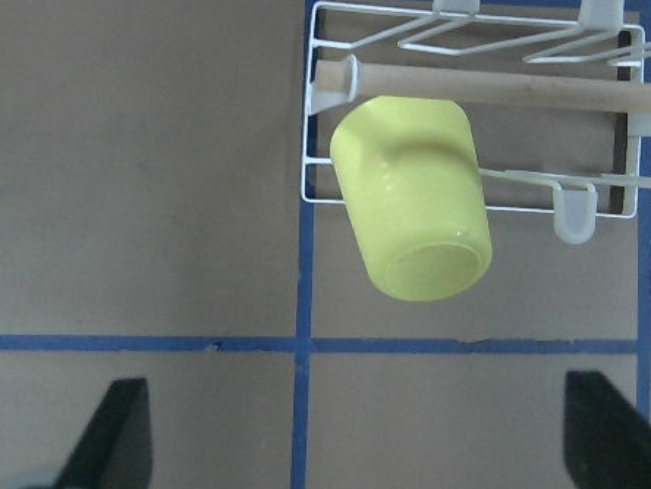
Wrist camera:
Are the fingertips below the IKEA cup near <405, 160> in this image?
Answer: yes
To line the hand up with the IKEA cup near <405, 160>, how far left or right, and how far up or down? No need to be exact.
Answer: 4 centimetres right and 3 centimetres up
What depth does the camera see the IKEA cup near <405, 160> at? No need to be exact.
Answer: 32 centimetres
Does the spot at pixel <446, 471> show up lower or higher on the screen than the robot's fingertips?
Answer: lower
